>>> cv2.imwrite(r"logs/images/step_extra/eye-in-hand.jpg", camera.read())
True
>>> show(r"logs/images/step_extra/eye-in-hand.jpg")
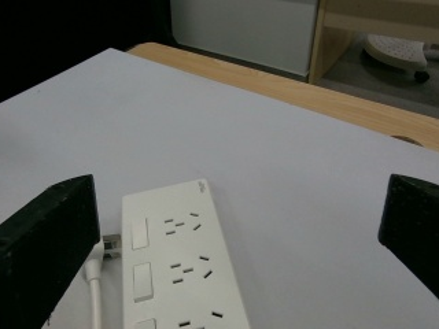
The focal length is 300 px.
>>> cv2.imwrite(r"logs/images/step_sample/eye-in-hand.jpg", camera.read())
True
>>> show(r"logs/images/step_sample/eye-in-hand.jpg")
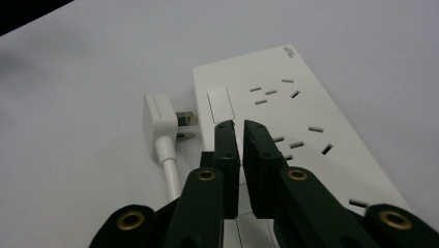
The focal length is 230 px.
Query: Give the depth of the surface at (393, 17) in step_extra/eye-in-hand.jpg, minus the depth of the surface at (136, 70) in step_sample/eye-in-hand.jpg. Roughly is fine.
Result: 94 cm
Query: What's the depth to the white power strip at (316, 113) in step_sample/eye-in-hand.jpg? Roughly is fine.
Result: 14 cm
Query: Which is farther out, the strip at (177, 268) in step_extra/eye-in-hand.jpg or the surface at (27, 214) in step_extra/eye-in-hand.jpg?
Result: the strip at (177, 268) in step_extra/eye-in-hand.jpg
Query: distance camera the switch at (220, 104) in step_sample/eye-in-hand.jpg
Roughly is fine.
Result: 15 cm
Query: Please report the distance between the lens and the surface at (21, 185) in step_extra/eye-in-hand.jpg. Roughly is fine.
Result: 34 cm
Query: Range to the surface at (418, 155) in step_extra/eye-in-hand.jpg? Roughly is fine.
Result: 34 cm
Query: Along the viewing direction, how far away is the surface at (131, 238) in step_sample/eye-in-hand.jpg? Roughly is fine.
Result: 5 cm
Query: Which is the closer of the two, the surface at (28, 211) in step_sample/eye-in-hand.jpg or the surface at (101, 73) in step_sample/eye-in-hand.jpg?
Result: the surface at (28, 211) in step_sample/eye-in-hand.jpg
